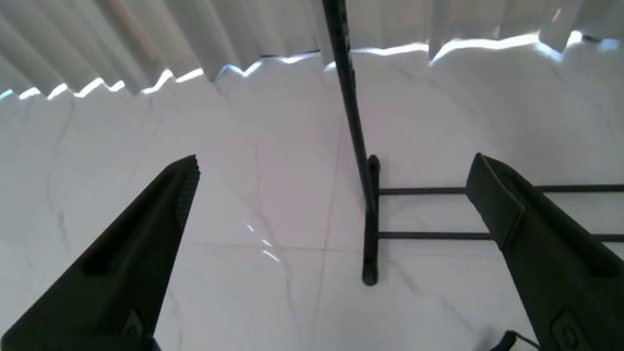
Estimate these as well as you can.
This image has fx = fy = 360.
Along the viewing direction, how far away is point (252, 203)? Round it. -> ~1.14 metres
How far does point (565, 69) sit from point (190, 341)? Round it. -> ~1.45 metres
In this image, which is closer: point (431, 233) or point (566, 69)? -> point (431, 233)
What depth does the camera see point (190, 341) at? Round it. -> ~0.92 metres
Depth comparison between point (271, 98) and point (539, 149): which is farther? -> point (271, 98)
